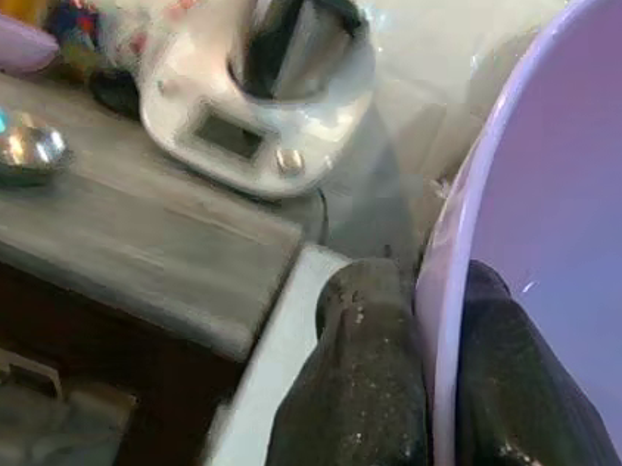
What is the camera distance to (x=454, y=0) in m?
1.045

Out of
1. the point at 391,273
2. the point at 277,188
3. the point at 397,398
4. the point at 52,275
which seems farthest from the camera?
the point at 277,188

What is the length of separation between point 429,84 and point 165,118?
50.0cm

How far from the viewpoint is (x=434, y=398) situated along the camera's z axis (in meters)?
0.064

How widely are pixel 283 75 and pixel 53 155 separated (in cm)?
35.7

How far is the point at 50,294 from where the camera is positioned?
447 millimetres

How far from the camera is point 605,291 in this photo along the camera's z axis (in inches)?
4.78

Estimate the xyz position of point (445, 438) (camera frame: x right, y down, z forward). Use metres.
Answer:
(0.015, 0.022, 0.062)

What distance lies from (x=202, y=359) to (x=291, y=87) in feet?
1.670

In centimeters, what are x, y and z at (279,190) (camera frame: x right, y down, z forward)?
(-4.2, -5.6, 81.3)

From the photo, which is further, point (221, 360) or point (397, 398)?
point (221, 360)

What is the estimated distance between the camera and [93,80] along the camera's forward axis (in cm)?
100.2

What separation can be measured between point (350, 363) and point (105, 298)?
0.408 metres

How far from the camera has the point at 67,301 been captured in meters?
0.448

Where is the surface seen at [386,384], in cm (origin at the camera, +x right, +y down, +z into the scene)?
(0.8, 1.6, 6.1)

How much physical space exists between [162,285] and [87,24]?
723 mm

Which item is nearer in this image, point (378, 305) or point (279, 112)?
point (378, 305)

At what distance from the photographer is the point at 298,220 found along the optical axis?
85.5 cm

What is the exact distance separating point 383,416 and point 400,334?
1.2cm

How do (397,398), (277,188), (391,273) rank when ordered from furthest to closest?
(277,188) → (391,273) → (397,398)

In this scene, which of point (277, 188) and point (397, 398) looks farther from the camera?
point (277, 188)

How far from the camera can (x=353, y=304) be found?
74 mm

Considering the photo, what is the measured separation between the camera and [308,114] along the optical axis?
34.39 inches
